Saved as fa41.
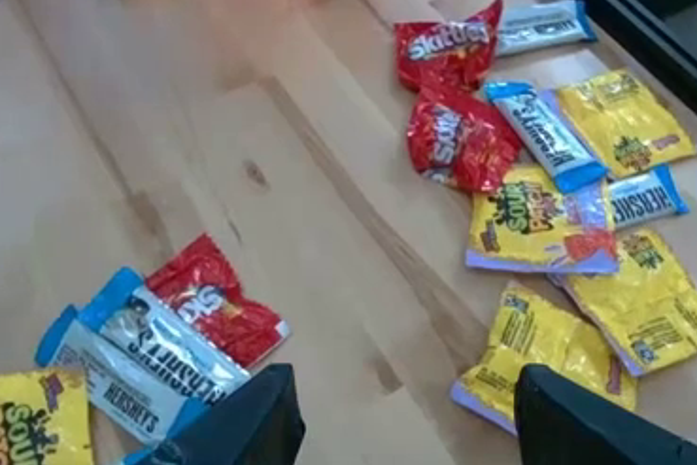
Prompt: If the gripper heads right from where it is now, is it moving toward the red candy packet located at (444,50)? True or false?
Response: true

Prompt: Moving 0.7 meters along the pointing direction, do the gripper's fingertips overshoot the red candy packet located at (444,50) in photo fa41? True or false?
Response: true

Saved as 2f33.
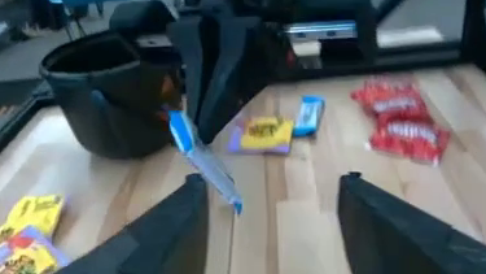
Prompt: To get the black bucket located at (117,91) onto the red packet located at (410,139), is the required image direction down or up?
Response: down

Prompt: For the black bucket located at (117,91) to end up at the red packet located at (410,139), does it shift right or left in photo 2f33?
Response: right

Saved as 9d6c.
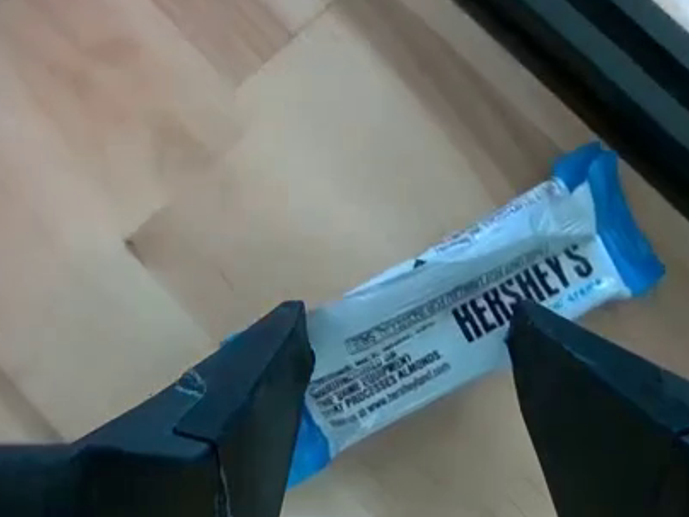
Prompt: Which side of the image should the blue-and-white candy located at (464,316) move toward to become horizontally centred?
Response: left

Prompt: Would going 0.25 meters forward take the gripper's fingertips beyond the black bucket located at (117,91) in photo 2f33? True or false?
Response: false

